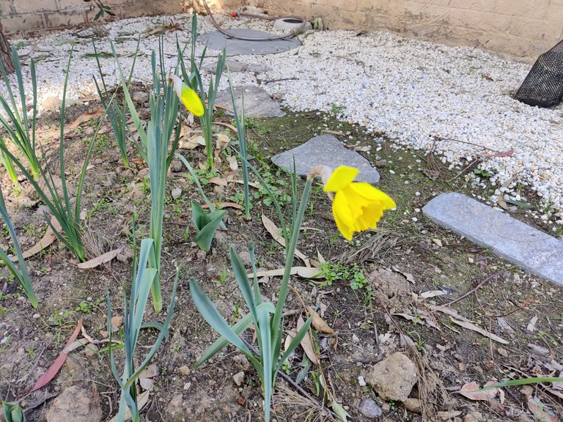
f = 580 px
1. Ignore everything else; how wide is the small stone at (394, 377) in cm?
7.1 centimetres
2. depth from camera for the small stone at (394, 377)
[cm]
90.4 centimetres
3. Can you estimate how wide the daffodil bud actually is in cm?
2.5 centimetres
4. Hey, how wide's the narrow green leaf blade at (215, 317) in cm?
2.0 centimetres
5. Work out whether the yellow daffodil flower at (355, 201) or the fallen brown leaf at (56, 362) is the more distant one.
The fallen brown leaf
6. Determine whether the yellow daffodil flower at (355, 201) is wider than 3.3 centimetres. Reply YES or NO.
YES
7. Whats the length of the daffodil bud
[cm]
7.5 centimetres
